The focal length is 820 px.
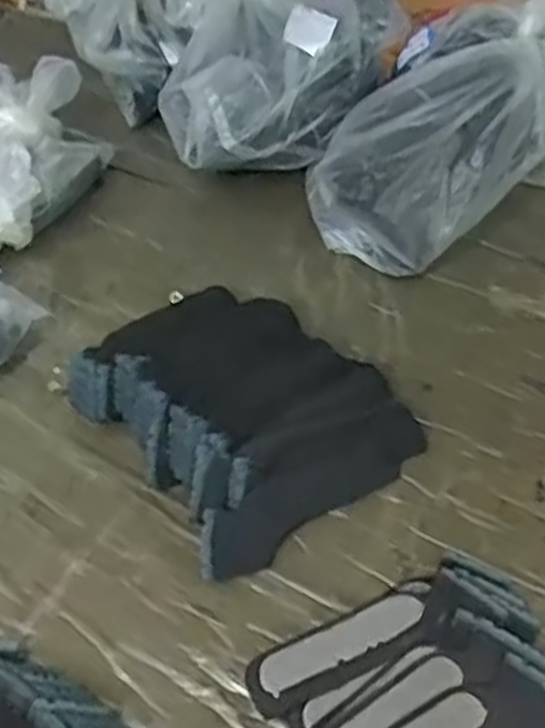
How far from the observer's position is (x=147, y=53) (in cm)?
66.9

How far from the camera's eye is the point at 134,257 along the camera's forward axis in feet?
1.973

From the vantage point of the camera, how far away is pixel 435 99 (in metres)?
0.554

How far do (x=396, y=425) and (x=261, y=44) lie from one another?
0.314m

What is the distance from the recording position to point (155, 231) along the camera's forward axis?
621 millimetres

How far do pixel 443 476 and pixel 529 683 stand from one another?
0.115 metres

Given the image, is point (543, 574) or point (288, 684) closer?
point (288, 684)

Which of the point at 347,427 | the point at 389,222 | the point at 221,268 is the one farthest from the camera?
the point at 221,268

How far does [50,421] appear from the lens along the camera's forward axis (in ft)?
1.656

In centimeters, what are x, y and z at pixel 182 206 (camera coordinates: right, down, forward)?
(-7.2, -12.6, 64.6)

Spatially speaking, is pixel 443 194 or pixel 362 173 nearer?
pixel 362 173

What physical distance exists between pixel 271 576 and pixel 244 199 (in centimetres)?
32.2

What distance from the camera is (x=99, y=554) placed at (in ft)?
1.461

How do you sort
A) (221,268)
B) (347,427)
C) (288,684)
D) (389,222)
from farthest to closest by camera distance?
1. (221,268)
2. (389,222)
3. (347,427)
4. (288,684)

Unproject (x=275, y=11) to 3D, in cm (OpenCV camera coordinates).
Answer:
(0.2, -25.9, 57.8)

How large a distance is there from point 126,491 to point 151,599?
0.216 feet

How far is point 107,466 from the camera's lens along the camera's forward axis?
0.480m

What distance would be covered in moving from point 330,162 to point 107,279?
186 mm

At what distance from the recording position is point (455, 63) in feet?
1.914

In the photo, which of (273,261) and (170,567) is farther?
(273,261)

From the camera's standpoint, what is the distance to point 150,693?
39.8cm

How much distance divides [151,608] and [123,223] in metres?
0.313

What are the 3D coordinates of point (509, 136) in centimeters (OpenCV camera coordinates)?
(16.7, -16.0, 56.8)
